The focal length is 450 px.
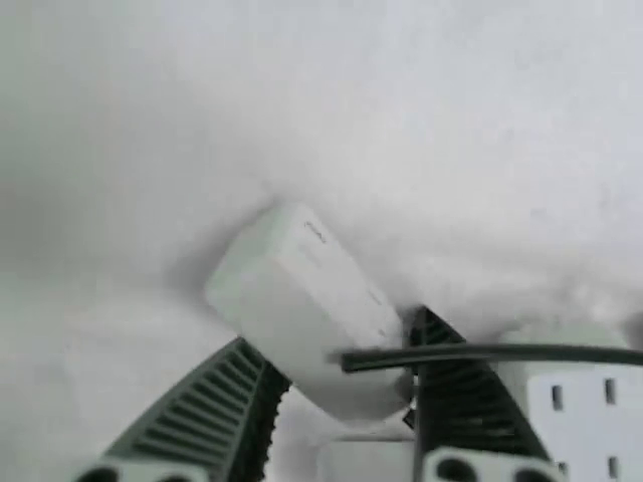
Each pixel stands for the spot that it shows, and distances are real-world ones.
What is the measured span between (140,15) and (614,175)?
0.111 metres

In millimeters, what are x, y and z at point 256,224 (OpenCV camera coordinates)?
(-16, -4, 110)

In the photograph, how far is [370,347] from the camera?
0.102m

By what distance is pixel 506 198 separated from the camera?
10.9cm

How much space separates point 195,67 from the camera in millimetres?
96

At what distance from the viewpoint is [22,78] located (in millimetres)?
97

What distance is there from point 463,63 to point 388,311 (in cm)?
6.1

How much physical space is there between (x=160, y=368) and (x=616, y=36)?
0.455ft

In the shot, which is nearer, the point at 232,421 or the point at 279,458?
the point at 232,421

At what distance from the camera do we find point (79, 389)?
0.441ft

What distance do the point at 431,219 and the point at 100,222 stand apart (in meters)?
0.081

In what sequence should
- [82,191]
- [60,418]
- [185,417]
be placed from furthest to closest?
[60,418]
[82,191]
[185,417]

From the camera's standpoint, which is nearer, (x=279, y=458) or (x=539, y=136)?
(x=539, y=136)

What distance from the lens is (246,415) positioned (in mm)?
89

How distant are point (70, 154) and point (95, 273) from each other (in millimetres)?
31

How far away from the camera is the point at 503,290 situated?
0.120 meters

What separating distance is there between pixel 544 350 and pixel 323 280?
5.1cm

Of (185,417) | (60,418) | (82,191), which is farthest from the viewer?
(60,418)

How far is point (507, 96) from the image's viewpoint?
0.099 meters

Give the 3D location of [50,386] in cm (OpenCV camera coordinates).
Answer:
(-8.0, 4.3, 13.4)

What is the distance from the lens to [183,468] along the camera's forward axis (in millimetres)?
74

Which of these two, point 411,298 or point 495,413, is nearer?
point 495,413

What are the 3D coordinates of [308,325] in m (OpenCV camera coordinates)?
(-0.003, 0.019, 0.099)
